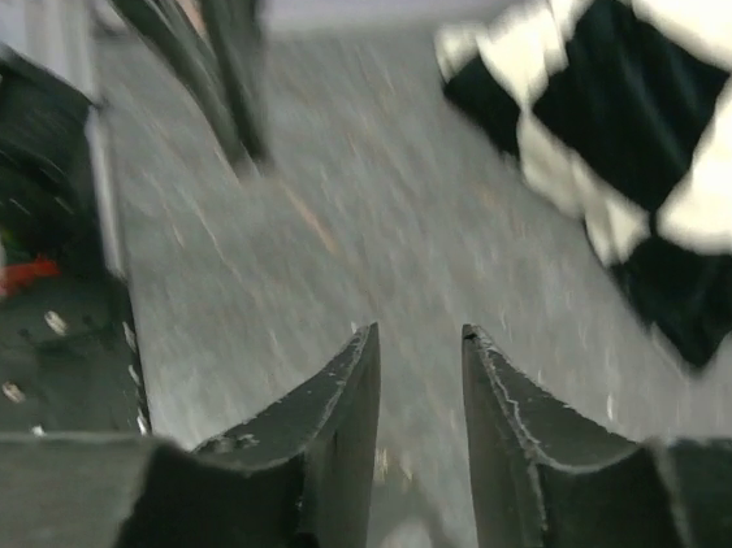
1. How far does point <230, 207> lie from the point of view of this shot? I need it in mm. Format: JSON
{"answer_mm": 514}
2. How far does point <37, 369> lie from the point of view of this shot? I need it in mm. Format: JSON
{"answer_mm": 417}
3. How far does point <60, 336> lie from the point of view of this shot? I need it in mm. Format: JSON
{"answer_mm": 427}
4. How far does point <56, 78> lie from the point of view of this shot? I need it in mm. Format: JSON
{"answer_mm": 386}
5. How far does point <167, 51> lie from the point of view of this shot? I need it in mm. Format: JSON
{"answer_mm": 174}
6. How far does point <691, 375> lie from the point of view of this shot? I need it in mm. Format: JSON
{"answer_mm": 483}
